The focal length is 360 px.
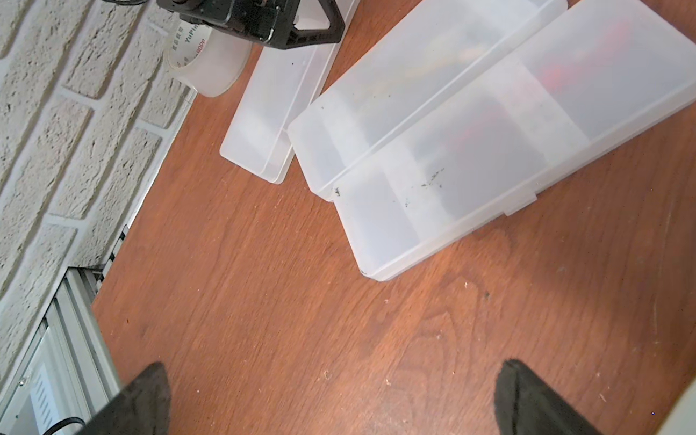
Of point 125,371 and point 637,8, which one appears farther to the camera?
point 125,371

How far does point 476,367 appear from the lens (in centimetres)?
21.5

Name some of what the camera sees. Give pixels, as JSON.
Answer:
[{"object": "clear tape roll", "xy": [208, 62]}]

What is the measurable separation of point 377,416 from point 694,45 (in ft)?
0.825

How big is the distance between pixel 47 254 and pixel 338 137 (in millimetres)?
450

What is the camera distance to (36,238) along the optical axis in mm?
452

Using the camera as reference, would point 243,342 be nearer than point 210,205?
Yes

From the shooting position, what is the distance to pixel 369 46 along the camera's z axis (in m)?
0.303

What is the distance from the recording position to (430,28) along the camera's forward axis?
9.94 inches

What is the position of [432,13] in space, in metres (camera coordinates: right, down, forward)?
(0.061, -0.140, 0.254)

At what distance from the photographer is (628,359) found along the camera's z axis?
179 mm

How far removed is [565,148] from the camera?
19.4 centimetres

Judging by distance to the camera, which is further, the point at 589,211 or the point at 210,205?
the point at 210,205

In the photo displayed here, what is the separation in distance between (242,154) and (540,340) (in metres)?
0.270

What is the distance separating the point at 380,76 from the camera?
0.878 feet

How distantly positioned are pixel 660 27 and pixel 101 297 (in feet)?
1.852

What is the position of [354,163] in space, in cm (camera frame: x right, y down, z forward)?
(0.4, -3.8, 26.0)

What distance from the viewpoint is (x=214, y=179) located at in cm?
38.1
